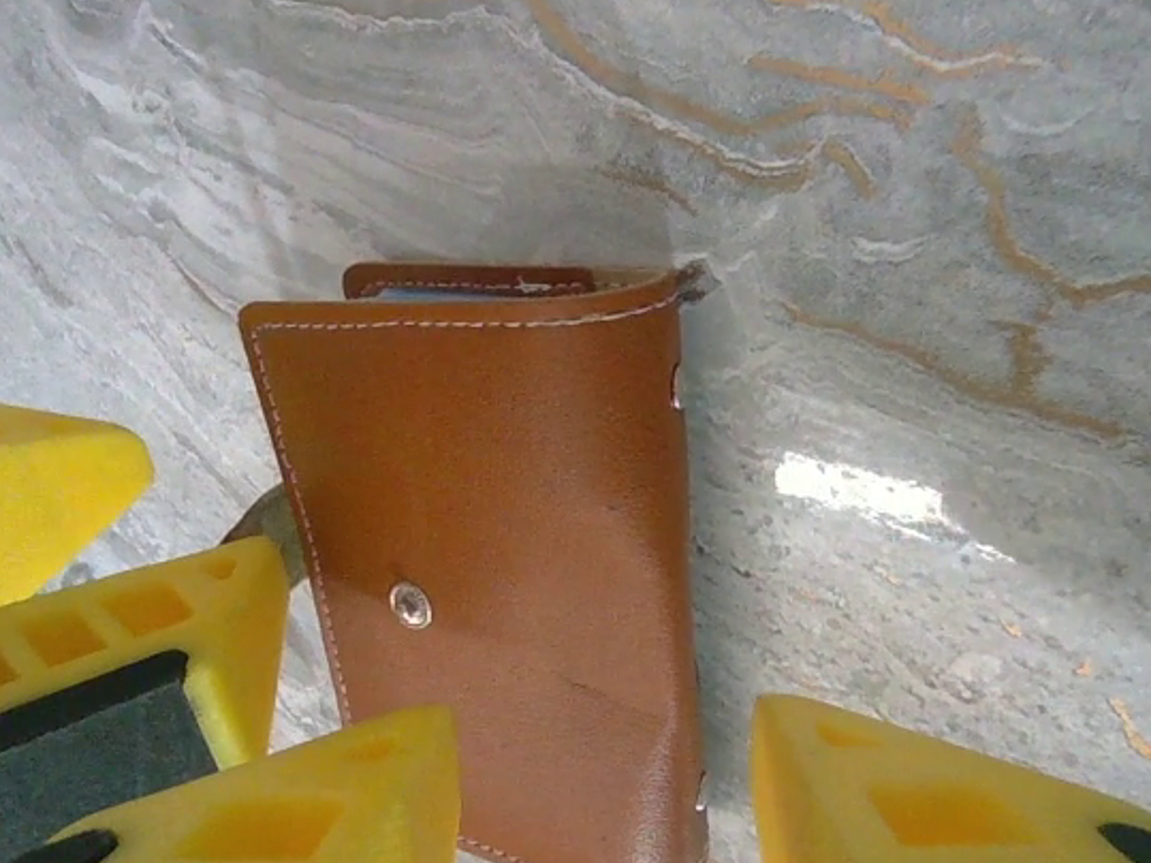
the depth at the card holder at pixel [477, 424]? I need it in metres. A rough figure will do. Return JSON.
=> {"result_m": 0.12}
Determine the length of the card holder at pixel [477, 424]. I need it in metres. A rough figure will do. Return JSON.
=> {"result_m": 0.11}
